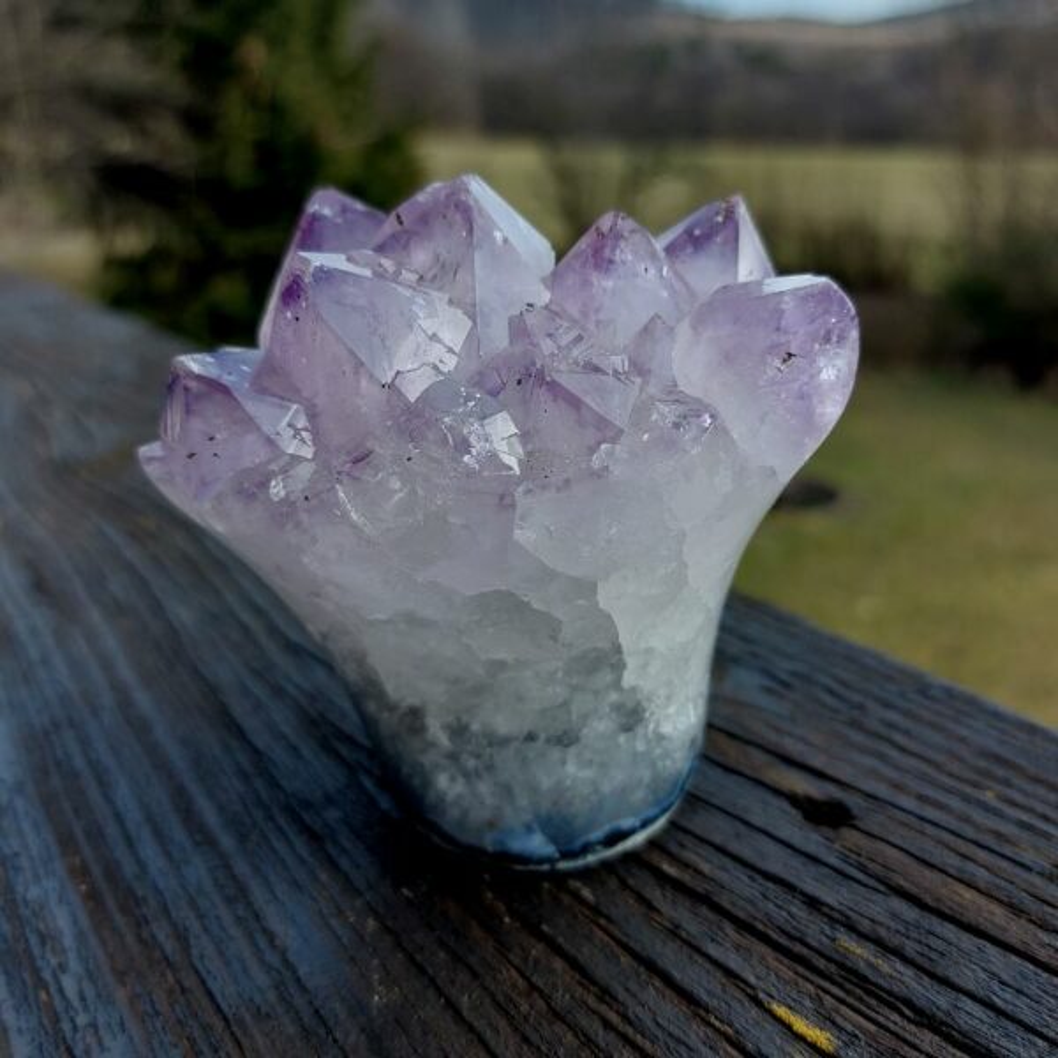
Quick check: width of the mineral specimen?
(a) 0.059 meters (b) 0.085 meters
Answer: b
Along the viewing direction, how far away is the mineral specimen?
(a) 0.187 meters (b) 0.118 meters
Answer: a
